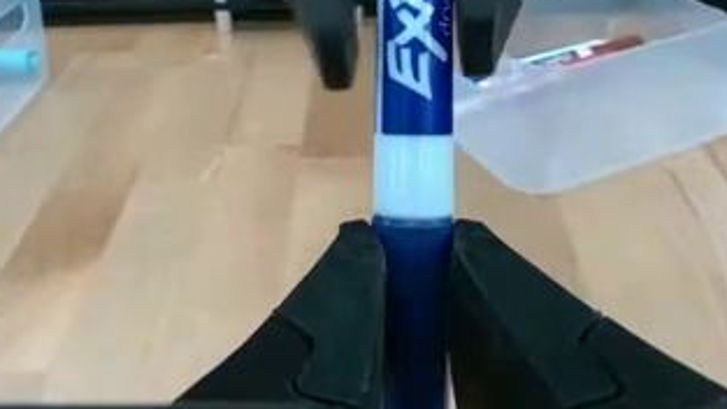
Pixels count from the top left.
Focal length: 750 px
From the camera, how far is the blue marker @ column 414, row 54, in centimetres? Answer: Looks like 10.2 cm.
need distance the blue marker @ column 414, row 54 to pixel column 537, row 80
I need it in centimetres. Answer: 27.7 cm or so.
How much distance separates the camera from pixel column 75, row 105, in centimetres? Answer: Depth: 51.3 cm.
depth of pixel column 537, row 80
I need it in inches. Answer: Looks like 14.3 in.
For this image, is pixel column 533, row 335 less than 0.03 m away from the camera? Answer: no
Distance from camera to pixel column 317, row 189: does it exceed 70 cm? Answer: no
